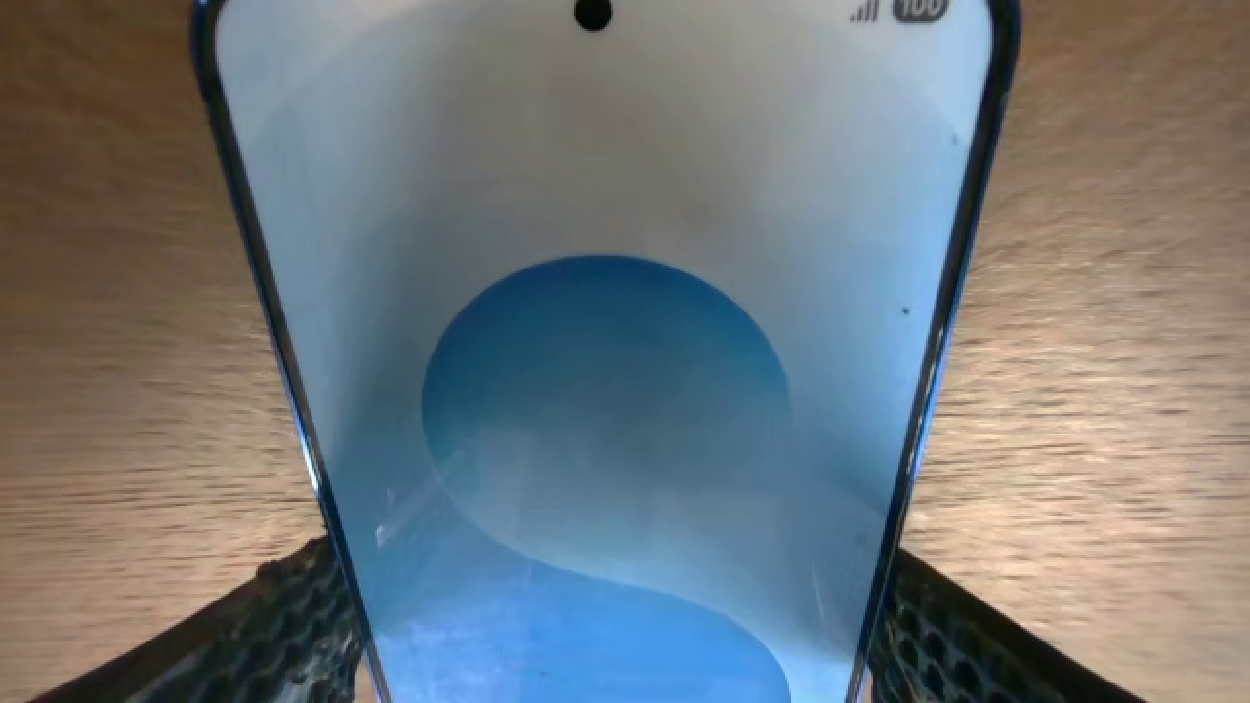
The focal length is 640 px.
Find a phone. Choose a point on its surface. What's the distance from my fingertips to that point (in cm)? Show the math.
Where the fingertips would meet: at (619, 577), depth ≈ 9.5 cm
Phone: at (610, 207), depth ≈ 6.5 cm
Forward = object depth - fingertip depth = 6.5 - 9.5 = -3.0 cm
Right of the fingertips ≈ -0.1 cm
Down from the fingertips ≈ -4.9 cm
Total distance = √(forward² + right² + down²) = √((-3.0)² + (-0.1)² + (-4.9)²) = 5.7 cm
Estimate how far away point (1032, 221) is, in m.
0.08
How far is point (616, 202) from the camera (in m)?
0.07
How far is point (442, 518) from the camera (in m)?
0.08
